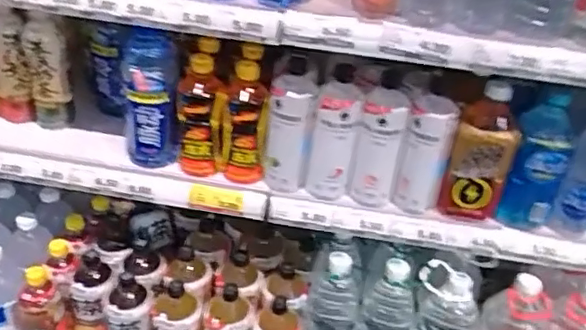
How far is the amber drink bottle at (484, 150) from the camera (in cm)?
89.2
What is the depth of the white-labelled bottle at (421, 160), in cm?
91.0
